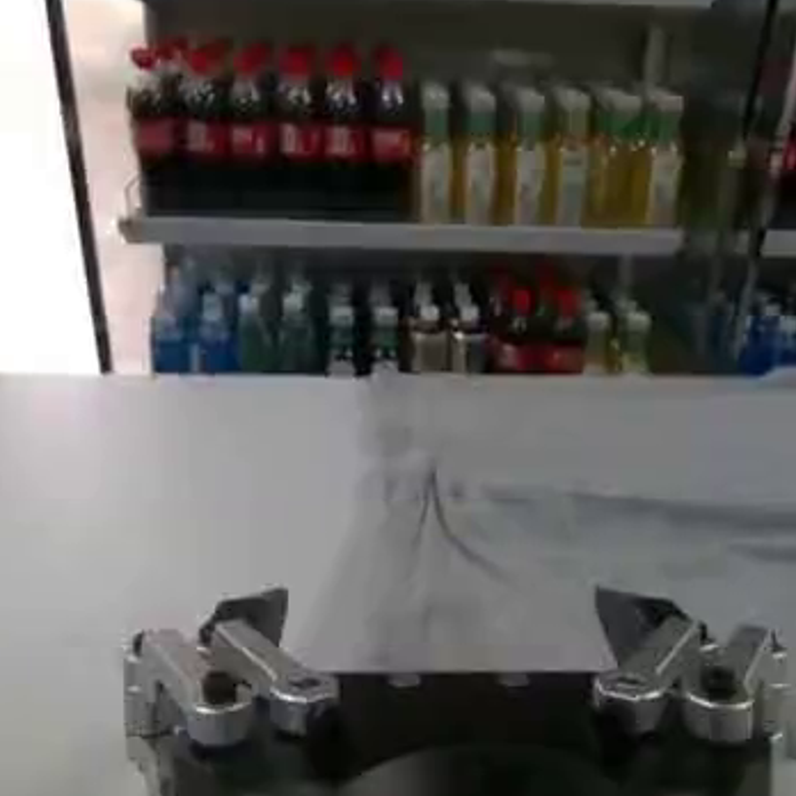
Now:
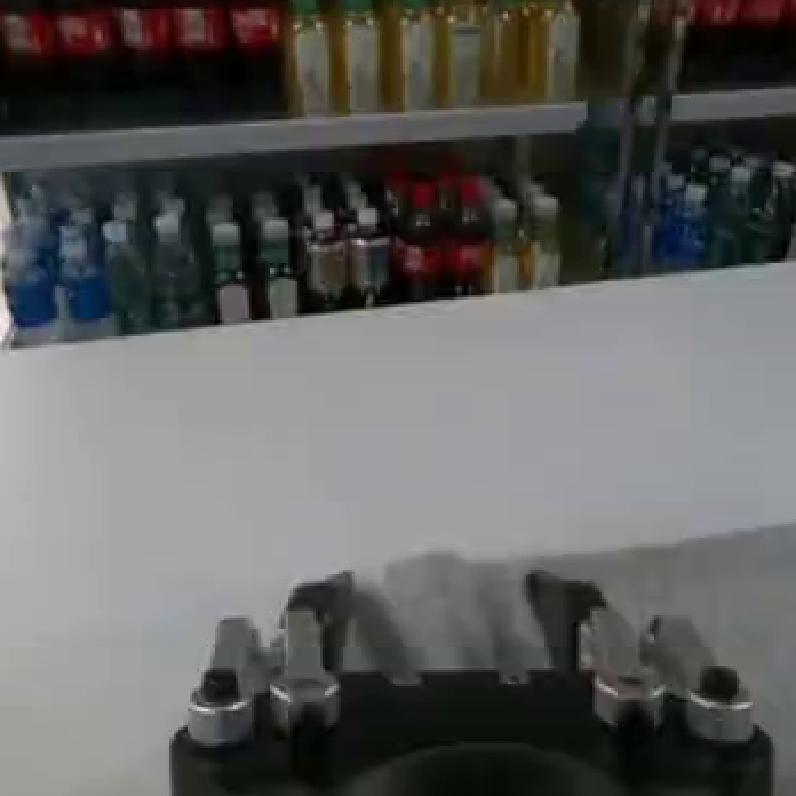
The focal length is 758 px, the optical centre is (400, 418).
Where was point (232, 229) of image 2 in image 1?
[348, 312]
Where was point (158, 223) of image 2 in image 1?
[286, 300]
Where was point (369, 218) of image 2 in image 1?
[471, 315]
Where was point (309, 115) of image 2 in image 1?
[429, 222]
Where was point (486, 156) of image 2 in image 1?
[586, 271]
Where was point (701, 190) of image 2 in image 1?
[793, 321]
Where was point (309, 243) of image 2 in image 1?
[414, 332]
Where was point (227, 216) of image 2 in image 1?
[346, 300]
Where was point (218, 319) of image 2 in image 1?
hidden
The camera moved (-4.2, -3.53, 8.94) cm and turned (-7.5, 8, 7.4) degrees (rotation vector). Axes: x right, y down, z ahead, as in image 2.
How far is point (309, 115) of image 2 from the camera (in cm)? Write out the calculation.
Same point in image 1: (429, 222)
Lens distortion: small
Without the rotation = (429, 222) rotated by (7.5, -8, -7.4) degrees = (288, 115)
Parallax in x = 288 - 309 = -21 px
Pixels from centre = 288 - 400 = -112 px
Depth = (focal length × move right - pixels from centre × move ahead) / parallax = (758 × (-4.2) - (-112) × 8.94) / (-21) = (-3183.6 - (-1001.28)) / (-21) = -2182.32 / (-21) = 103.9 cm
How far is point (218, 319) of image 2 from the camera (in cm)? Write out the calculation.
Same point in image 1: hidden, so can't triangulate
Depth ≈ 118.8 cm
